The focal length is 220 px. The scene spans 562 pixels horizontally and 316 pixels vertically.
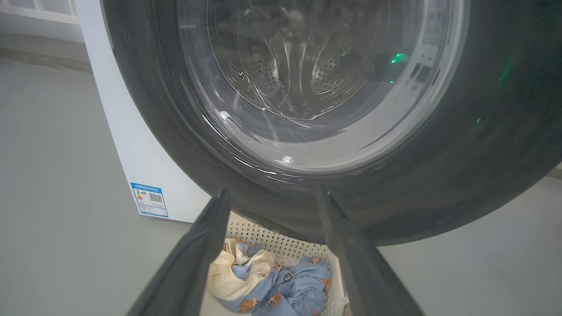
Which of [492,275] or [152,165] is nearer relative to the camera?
[152,165]

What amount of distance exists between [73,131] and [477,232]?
142.7 cm

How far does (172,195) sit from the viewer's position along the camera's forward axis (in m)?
0.47

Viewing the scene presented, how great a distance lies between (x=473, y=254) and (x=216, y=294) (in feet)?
2.47

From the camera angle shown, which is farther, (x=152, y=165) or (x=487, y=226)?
(x=487, y=226)

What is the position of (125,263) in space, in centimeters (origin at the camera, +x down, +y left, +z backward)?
(23.8, 32.9, -45.0)

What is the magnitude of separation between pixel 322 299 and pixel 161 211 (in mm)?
394

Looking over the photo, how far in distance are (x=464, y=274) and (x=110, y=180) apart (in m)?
1.03

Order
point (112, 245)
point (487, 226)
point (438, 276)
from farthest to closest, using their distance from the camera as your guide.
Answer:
point (487, 226)
point (438, 276)
point (112, 245)

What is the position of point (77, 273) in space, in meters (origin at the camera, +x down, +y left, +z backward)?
(0.244, 0.407, -0.415)

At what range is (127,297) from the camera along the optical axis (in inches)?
15.93

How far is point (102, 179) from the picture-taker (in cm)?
60.1

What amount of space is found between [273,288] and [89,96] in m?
1.07

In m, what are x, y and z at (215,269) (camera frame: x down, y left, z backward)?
(0.221, 0.121, -0.405)

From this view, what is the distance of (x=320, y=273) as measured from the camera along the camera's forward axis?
0.40m

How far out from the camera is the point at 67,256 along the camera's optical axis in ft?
1.42

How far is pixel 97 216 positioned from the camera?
517 millimetres

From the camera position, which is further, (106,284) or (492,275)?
(492,275)

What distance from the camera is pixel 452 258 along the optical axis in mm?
618

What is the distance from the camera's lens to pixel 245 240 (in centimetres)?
50.6

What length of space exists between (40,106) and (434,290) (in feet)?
4.72

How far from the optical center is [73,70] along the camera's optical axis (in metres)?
1.04

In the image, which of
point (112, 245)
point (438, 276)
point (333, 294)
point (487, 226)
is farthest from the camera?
point (487, 226)
